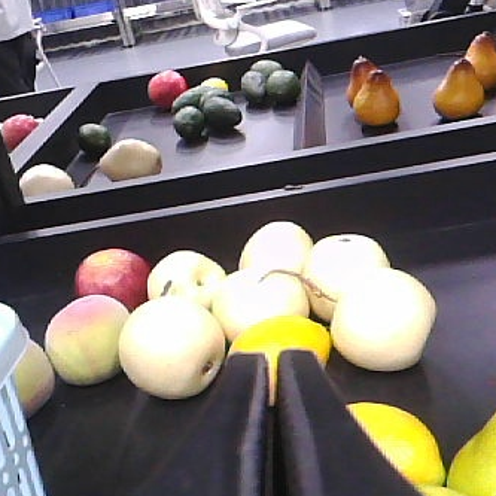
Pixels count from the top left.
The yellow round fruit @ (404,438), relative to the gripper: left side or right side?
right

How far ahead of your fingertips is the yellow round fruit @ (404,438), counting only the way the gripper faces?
260 millimeters

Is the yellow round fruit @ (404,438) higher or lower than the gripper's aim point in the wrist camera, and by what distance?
206 millimeters down

